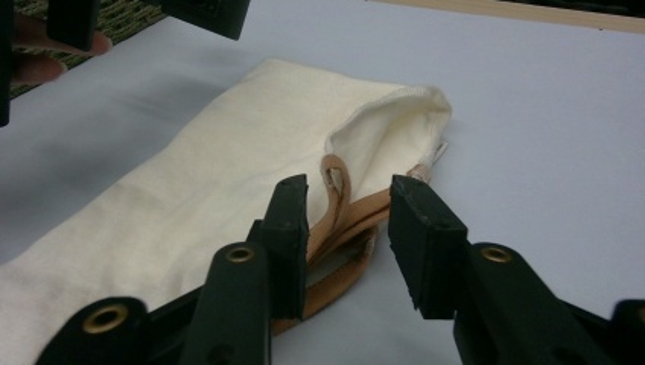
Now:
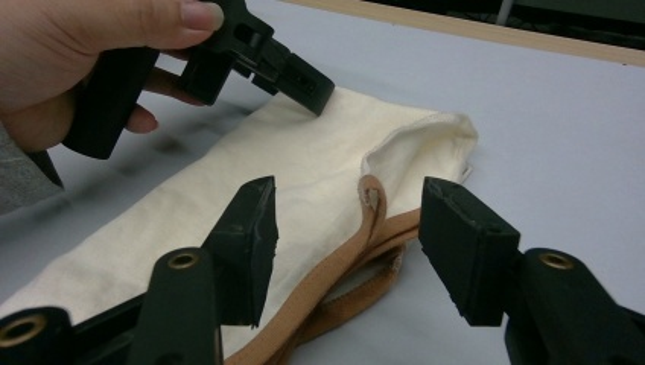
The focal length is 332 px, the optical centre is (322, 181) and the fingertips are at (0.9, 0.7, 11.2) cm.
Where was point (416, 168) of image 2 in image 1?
[387, 145]
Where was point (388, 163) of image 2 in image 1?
[355, 142]
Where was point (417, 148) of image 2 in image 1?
[387, 124]
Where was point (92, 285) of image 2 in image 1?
[38, 292]
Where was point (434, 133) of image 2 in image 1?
[404, 107]
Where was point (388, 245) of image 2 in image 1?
[358, 228]
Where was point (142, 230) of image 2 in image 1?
[97, 230]
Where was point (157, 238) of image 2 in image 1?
[114, 237]
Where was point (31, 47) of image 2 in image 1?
out of view
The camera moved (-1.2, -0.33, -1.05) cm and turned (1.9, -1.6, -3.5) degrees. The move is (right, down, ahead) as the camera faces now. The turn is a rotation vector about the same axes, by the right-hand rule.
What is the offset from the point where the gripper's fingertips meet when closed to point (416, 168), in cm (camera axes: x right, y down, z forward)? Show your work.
Same point in image 1: (387, 145)
Lens distortion: small
With the camera's turn undone = (387, 145) rotated by (-1.9, 1.6, 3.5) degrees = (398, 160)
Disparity in x = 398 - 416 = -18 px
Pixels from centre = 398 - 322 = 76 px
Depth = (focal length * move right - pixels from centre * move ahead) / disparity = (332 * (-1.2) - 76 * (-1.05)) / (-18) = (-398.4 - (-79.8)) / (-18) = -318.6 / (-18) = 17.7 cm
Right of the camera = (x - centre x) * depth / focal length = (416 - 322) * 17.7 / 332 = 5.0 cm
Down from the camera = (y - centre y) * depth / focal length = (168 - 181) * 17.7 / 332 = -0.7 cm
Offset = (right, down, depth) - fingertips = (5.0, -0.7, 17.7) - (0.9, 0.7, 11.2) = (4.1, -1.4, 6.5) cm
Would closing now pinch that exact spot? no
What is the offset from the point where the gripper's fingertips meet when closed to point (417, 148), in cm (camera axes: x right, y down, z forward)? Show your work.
Same point in image 1: (387, 124)
Lens distortion: small
With the camera's turn undone = (387, 124) rotated by (-1.9, 1.6, 3.5) degrees = (399, 139)
Disparity in x = 399 - 417 = -18 px
Pixels from centre = 399 - 322 = 77 px
Depth = (focal length * move right - pixels from centre * move ahead) / disparity = (332 * (-1.2) - 77 * (-1.05)) / (-18) = (-398.4 - (-80.85)) / (-18) = -317.55 / (-18) = 17.6 cm
Right of the camera = (x - centre x) * depth / focal length = (417 - 322) * 17.6 / 332 = 5.0 cm
Down from the camera = (y - centre y) * depth / focal length = (148 - 181) * 17.6 / 332 = -1.7 cm
Offset = (right, down, depth) - fingertips = (5.0, -1.7, 17.6) - (0.9, 0.7, 11.2) = (4.1, -2.4, 6.4) cm
Would closing now pinch that exact spot? no
